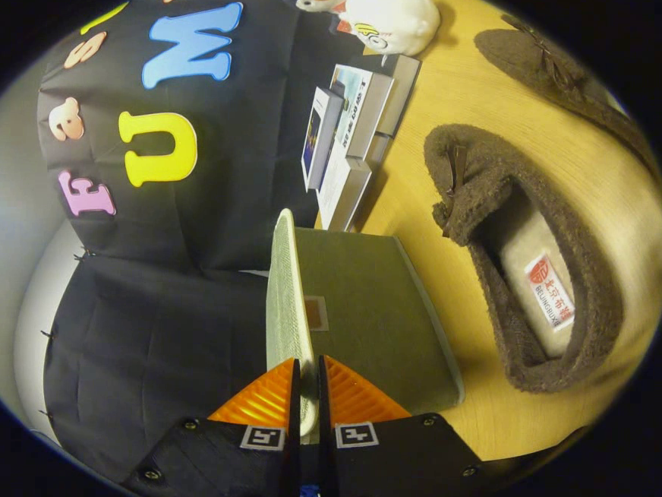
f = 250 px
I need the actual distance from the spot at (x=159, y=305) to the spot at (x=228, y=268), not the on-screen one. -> ~41.2 cm
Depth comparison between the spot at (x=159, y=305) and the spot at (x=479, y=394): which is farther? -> Probably the spot at (x=159, y=305).
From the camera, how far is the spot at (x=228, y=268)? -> It's about 115.0 cm away.
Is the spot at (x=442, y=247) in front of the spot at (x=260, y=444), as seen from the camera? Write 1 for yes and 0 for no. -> 0
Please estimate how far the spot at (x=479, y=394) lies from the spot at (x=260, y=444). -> About 22.8 cm, straight-line.
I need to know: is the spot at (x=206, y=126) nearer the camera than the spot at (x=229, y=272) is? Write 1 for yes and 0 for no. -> 1
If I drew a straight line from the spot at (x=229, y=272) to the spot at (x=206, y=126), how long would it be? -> I get 72.2 cm.
